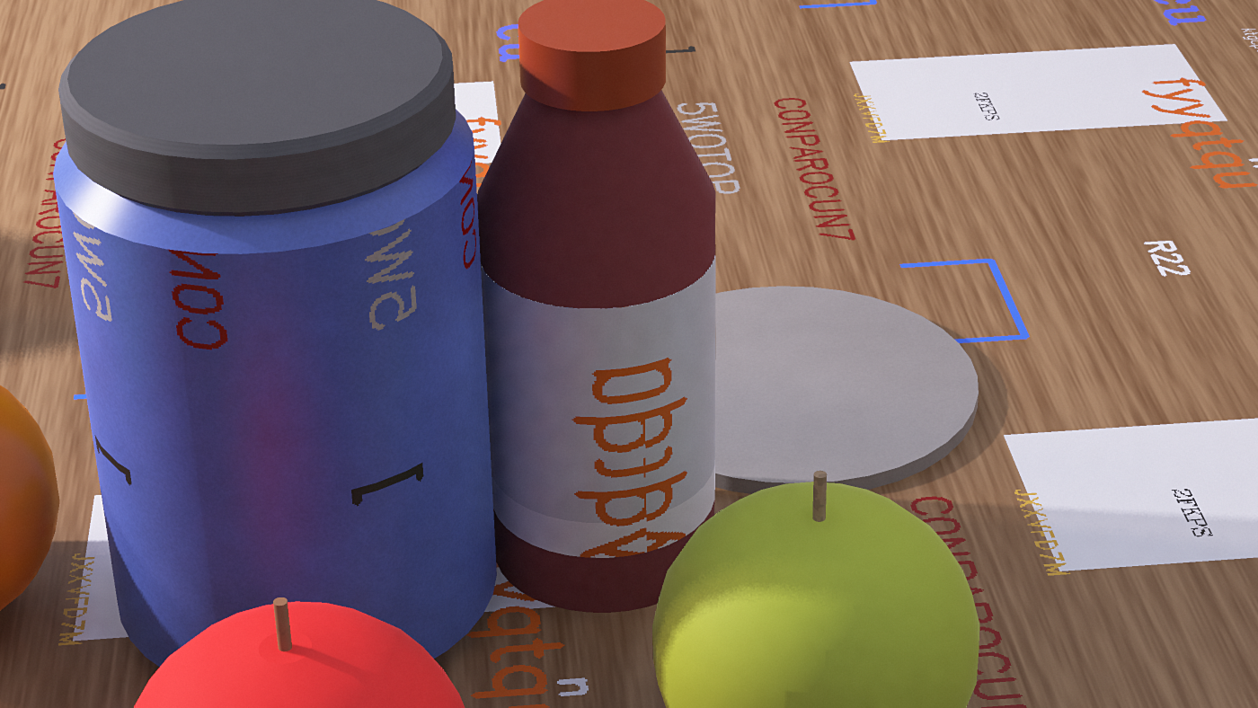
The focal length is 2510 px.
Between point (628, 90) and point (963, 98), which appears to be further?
point (963, 98)

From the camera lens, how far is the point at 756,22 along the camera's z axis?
83.1 centimetres

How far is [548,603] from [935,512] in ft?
0.314

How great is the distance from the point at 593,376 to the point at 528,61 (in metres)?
0.067

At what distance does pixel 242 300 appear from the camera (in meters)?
0.473

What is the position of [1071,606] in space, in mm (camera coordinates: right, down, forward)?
(98, 56, 556)

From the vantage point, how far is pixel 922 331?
65.0 centimetres

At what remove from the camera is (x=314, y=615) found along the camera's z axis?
0.459 meters

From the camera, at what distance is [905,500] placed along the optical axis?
59.2cm

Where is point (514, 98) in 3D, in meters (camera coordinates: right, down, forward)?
(-0.036, -0.080, 0.783)

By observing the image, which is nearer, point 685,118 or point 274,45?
point 274,45

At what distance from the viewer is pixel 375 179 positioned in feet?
1.556

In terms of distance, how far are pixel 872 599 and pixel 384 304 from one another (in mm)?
109

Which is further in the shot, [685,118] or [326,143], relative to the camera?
[685,118]

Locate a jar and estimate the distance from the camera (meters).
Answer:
(280,315), 0.476 meters

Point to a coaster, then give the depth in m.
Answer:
(833, 389), 0.627 m

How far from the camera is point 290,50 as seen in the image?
498 millimetres

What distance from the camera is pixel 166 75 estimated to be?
48.9cm

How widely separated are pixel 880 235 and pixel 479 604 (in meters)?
0.209
